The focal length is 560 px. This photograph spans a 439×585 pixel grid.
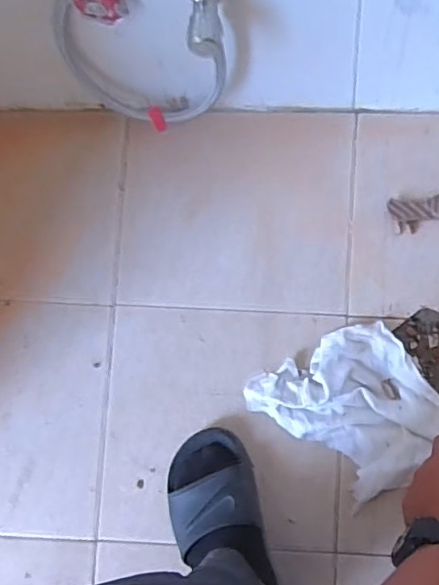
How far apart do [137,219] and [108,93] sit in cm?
15.4

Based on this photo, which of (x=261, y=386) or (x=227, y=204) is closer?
(x=261, y=386)

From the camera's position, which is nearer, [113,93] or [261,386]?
[261,386]

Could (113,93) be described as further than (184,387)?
Yes

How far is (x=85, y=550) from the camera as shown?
2.314ft

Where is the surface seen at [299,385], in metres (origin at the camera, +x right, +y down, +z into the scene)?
(0.099, 0.115, 0.674)

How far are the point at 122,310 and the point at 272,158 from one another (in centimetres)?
28.4

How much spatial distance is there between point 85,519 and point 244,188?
18.78 inches

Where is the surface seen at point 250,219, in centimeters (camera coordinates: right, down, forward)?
(4.6, -9.1, 77.5)

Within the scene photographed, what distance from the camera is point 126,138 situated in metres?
0.825

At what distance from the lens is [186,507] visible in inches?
25.60

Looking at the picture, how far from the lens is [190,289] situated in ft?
2.477

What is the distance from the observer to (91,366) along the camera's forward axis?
2.472 feet

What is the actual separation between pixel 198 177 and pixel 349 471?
0.437 meters

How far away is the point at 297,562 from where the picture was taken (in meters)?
0.643

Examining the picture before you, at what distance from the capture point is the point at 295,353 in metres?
0.700

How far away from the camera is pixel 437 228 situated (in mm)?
719

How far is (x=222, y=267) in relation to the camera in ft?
2.492

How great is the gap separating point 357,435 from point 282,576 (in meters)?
0.197

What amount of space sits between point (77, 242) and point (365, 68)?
418 mm

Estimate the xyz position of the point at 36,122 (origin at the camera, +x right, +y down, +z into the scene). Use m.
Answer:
(-0.233, -0.215, 0.854)
